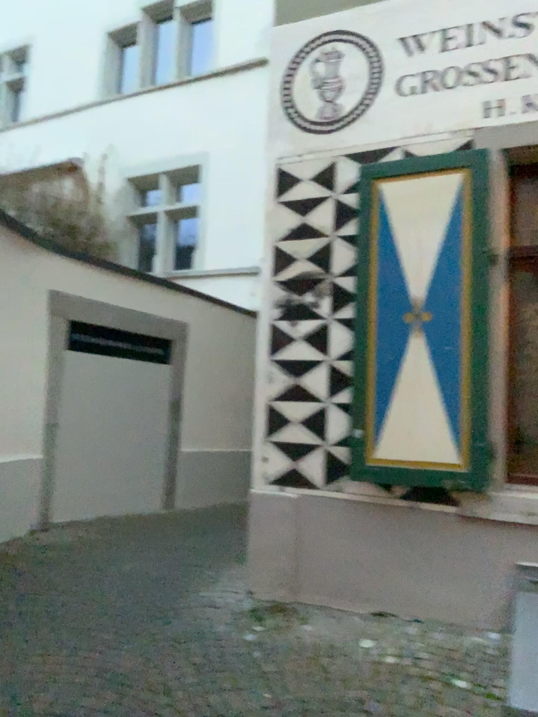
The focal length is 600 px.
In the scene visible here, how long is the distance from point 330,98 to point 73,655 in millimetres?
3546

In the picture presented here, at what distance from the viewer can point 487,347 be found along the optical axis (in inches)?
130

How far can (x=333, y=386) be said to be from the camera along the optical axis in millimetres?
3746

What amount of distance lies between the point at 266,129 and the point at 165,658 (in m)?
3.33

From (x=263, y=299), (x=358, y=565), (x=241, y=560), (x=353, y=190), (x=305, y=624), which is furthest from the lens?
(x=241, y=560)

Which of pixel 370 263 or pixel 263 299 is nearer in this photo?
pixel 370 263

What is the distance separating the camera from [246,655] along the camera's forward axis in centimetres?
294

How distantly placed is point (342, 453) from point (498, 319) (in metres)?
1.20

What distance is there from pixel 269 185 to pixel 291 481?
200 centimetres

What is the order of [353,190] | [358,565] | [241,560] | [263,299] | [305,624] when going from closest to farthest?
[305,624] → [358,565] → [353,190] → [263,299] → [241,560]

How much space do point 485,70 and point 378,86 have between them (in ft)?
2.10

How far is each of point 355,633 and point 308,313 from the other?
1.88 m

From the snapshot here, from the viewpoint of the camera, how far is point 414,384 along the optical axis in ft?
11.3

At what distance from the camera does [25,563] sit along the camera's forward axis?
4.02m

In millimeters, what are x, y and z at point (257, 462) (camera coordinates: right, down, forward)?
(-66, 725, 3902)

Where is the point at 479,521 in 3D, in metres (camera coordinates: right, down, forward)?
(1.15, 0.92, 3.26)

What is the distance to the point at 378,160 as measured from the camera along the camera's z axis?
372 centimetres

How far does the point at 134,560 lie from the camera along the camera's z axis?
4.29 metres

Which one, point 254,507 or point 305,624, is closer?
point 305,624

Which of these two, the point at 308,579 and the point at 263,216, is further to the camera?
the point at 263,216

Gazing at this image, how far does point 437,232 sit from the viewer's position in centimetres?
347

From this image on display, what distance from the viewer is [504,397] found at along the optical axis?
330cm

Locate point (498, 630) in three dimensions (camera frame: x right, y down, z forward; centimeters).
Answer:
(119, 144, 309)
